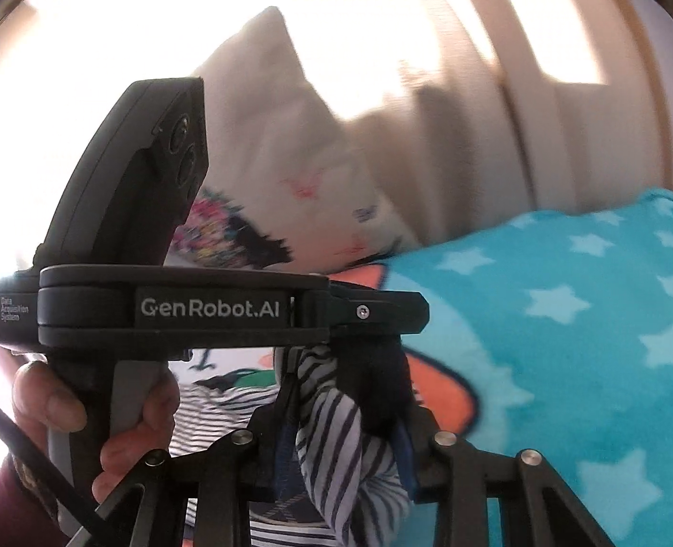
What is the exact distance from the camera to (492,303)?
0.231 meters

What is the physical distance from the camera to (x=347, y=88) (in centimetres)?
30.1

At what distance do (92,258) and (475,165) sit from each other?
0.382 m

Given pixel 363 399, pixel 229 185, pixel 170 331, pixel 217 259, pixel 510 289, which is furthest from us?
pixel 217 259

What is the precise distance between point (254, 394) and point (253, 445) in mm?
156

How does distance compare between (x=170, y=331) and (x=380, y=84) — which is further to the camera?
(x=380, y=84)

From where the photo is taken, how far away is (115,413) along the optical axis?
75mm

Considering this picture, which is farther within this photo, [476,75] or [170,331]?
[476,75]

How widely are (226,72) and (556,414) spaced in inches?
14.32

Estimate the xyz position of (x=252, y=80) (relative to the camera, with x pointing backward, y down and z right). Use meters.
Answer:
(-0.214, -0.175, -0.075)

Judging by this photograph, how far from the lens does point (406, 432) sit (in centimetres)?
8.2

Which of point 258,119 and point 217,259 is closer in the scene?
point 258,119

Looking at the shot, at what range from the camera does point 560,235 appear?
26.6 centimetres

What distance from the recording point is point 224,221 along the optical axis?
1.020 ft

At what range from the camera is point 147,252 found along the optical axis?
0.333 feet

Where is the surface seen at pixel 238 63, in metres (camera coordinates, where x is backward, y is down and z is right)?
(-0.204, -0.193, -0.087)

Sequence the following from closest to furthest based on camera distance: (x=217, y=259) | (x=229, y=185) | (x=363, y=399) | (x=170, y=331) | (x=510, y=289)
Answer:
(x=170, y=331), (x=363, y=399), (x=510, y=289), (x=229, y=185), (x=217, y=259)

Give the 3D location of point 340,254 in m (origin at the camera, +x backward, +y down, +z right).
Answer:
(-0.362, -0.023, 0.005)

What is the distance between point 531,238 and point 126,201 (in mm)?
355

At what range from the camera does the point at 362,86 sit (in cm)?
29.7

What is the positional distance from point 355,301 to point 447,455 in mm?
60

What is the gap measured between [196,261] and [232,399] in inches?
8.92

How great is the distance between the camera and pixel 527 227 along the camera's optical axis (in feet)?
0.985
